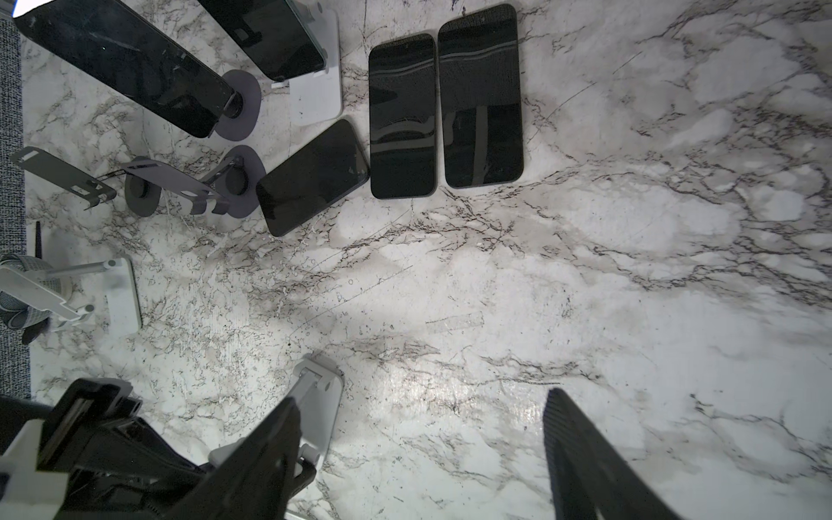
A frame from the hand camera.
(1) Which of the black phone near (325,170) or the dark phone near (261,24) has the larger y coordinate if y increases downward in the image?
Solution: The black phone.
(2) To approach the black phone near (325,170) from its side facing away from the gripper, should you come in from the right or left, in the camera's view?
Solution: Left.
